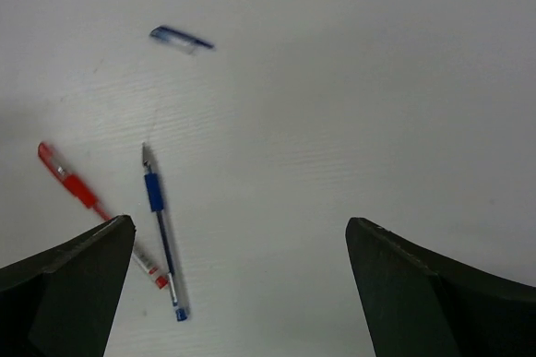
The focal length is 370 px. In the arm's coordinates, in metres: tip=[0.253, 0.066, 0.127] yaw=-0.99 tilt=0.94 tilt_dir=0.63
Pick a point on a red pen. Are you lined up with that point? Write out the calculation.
Red pen: pixel (49, 156)
Spot straight below the gripper: (252, 214)
Error right in the picture ≈ -0.161 m
Error up in the picture ≈ 0.047 m
Picture right, in the arm's axes = (cos(yaw), sin(yaw)) = (cos(-0.99), sin(-0.99)) = (0.549, -0.836)
Picture up, in the arm's axes = (-sin(yaw), cos(yaw)) = (0.836, 0.549)
Move = error right × picture right + error up × picture up = -0.161 × (0.549, -0.836) + 0.047 × (0.836, 0.549) = (-0.049, 0.160) m
Goal = tip + move = (0.253, 0.066) + (-0.049, 0.160) = (0.204, 0.226) m
Distance to move = √((-0.049)² + 0.160²) = 0.167 m
Lined up (within 0.02 m)? 0.167 ≥ 0.02, so no
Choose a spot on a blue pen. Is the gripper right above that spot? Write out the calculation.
Blue pen: pixel (151, 179)
Spot straight below the gripper: (252, 214)
Error right in the picture ≈ -0.076 m
Error up in the picture ≈ 0.027 m
Picture right, in the arm's axes = (cos(yaw), sin(yaw)) = (cos(-0.99), sin(-0.99)) = (0.549, -0.836)
Picture up, in the arm's axes = (-sin(yaw), cos(yaw)) = (0.836, 0.549)
Move = error right × picture right + error up × picture up = -0.076 × (0.549, -0.836) + 0.027 × (0.836, 0.549) = (-0.019, 0.078) m
Goal = tip + move = (0.253, 0.066) + (-0.019, 0.078) = (0.234, 0.144) m
Distance to move = √((-0.019)² + 0.078²) = 0.080 m
Lined up (within 0.02 m)? 0.080 ≥ 0.02, so no
